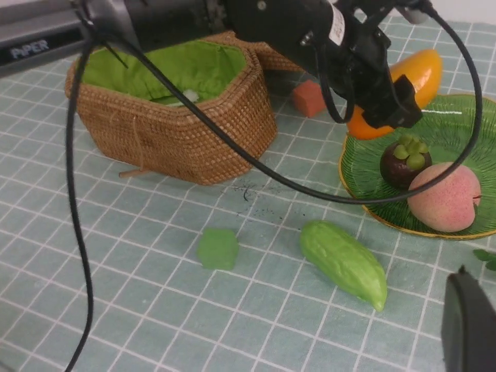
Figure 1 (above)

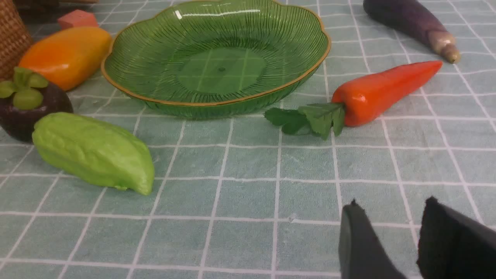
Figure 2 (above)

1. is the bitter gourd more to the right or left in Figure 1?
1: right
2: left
1: right
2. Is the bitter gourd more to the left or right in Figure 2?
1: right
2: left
2: left
